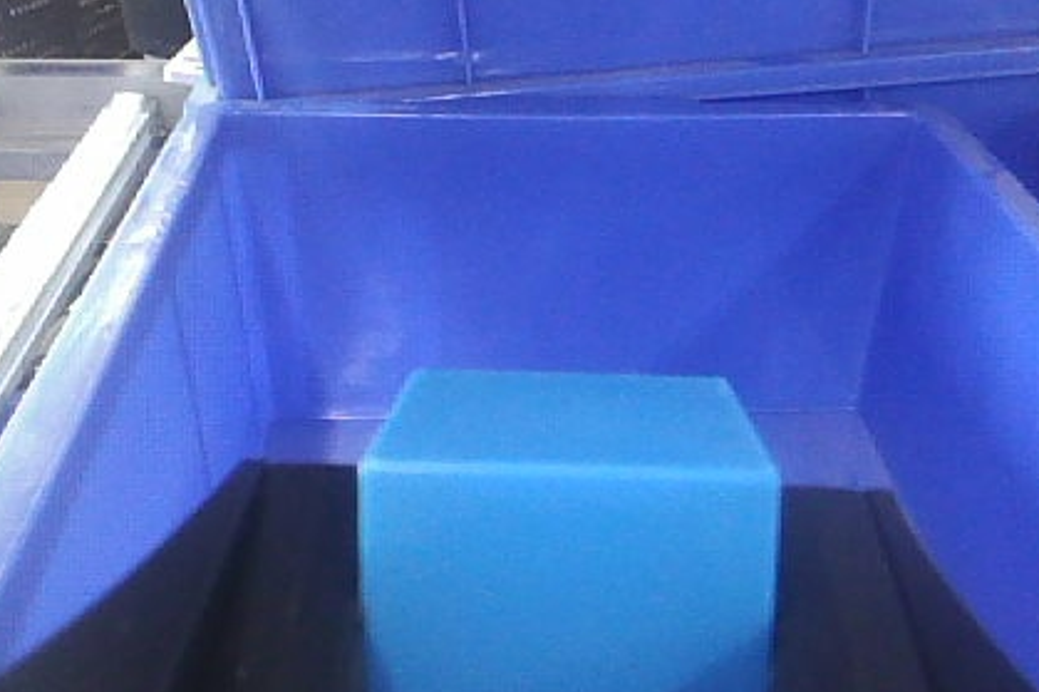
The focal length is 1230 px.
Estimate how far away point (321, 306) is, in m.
0.59
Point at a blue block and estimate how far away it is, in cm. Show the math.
Position in the image: (569, 529)
Edge pixels: (366, 607), (770, 619)
Span in the image = sqrt((770 - 366)^2 + (619 - 607)^2) = 404 px
Real span ≈ 3.3 cm
Distance = focal length * real span / span in the image = 1230 * 3.3 / 404 = 10.0 cm
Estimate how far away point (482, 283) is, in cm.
58.7
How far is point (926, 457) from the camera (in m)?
0.55
